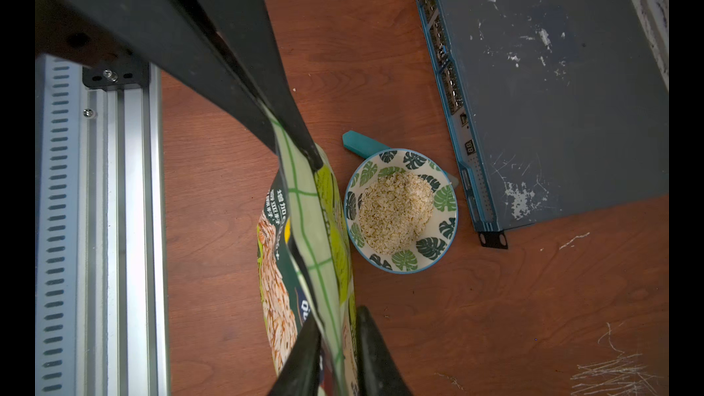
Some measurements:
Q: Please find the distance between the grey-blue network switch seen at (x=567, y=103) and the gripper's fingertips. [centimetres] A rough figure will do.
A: 38 cm
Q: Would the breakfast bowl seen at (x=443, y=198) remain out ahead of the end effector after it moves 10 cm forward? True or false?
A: true
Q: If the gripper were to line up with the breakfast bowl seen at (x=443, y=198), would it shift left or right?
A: right
